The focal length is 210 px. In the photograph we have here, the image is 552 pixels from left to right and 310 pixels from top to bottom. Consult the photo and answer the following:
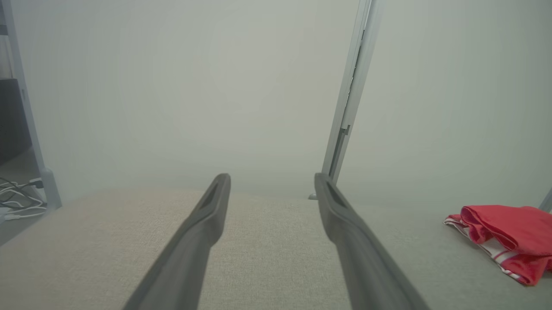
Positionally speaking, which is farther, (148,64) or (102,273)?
(148,64)

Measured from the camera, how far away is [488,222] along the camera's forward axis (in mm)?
355

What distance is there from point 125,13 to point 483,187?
1278mm

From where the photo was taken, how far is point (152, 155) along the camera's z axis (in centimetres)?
66.7

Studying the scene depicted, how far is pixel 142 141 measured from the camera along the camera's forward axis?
2.127 ft

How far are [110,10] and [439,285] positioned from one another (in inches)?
33.91

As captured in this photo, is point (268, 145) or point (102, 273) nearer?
point (102, 273)

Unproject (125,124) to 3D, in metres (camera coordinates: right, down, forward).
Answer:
(-0.440, -0.076, 0.625)

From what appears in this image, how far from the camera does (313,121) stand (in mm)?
664

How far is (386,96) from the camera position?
65.9 centimetres

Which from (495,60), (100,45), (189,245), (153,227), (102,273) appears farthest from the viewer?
(495,60)

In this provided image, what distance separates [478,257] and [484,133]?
1.877 ft

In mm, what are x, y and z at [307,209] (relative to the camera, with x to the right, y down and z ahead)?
(67, 120, 432)

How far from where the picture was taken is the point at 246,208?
16.22 inches

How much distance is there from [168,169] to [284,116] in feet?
1.335

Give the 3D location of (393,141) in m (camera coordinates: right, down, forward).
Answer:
(0.397, -0.027, 0.707)

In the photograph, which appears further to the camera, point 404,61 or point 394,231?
point 404,61

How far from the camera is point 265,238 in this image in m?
0.332

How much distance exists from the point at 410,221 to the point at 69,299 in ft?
1.782

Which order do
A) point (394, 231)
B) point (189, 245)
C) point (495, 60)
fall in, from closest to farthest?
point (189, 245) < point (394, 231) < point (495, 60)

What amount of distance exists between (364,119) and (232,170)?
0.456 metres

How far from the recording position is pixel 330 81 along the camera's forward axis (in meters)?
0.627

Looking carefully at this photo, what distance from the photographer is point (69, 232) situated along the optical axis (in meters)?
0.303
